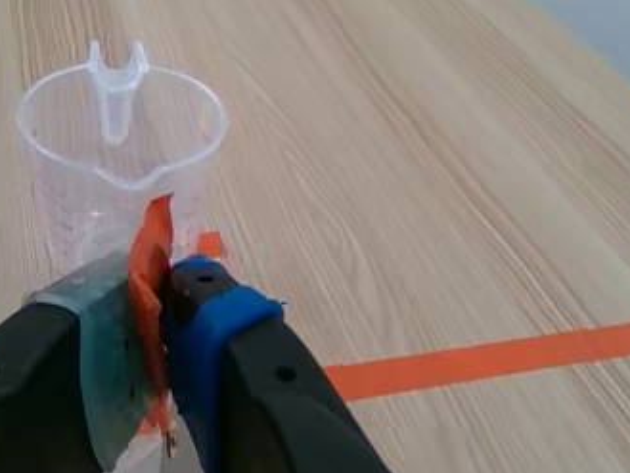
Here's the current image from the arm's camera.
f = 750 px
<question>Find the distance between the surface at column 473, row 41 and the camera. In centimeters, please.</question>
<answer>65.3 centimetres</answer>
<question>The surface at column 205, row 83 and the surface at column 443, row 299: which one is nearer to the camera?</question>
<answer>the surface at column 443, row 299</answer>
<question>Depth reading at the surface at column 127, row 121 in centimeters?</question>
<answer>38.4 centimetres</answer>
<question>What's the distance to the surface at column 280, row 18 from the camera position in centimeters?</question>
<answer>63.2 centimetres</answer>
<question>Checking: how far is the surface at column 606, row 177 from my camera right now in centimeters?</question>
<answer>52.1 centimetres</answer>
